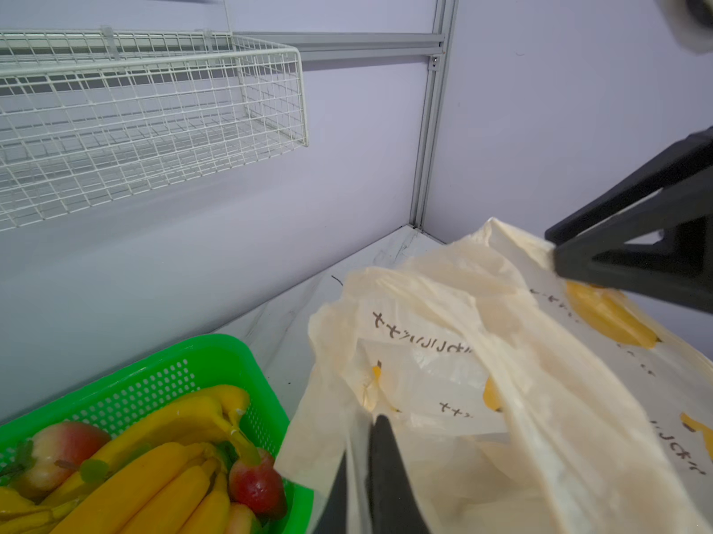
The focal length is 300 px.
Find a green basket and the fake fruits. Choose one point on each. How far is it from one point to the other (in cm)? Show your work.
Green basket: at (162, 370), depth ≈ 37.3 cm
Fake fruits: at (162, 453), depth ≈ 26.9 cm
Difference in the image plane ≈ 8.1 cm
Depth difference = 37.3 - 26.9 = 10.4 cm
Distance = sqrt(difference in the image plane^2 + depth difference^2) = sqrt(8.1^2 + 10.4^2) = 13.2 cm
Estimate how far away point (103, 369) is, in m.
0.436
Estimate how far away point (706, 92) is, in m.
0.407
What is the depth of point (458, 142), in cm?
68.8
